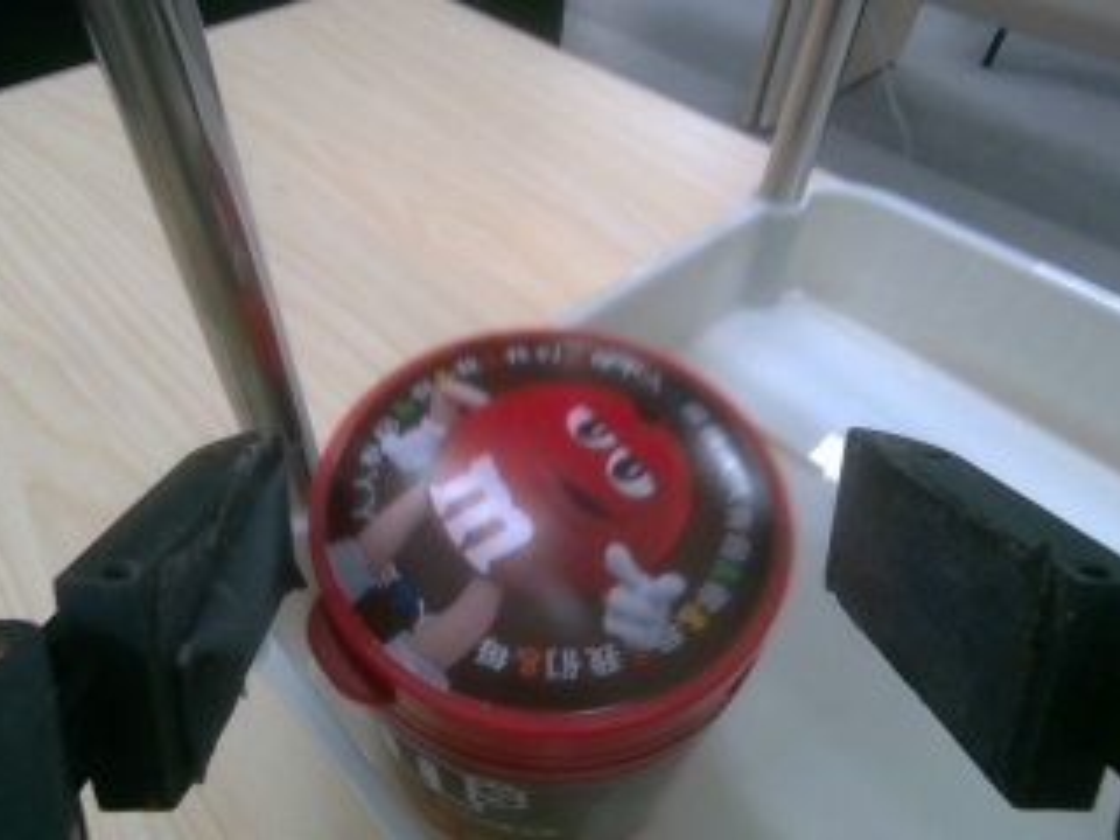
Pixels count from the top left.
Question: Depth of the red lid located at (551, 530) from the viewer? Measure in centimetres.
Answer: 9.9

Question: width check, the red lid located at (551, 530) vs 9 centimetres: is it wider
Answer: No

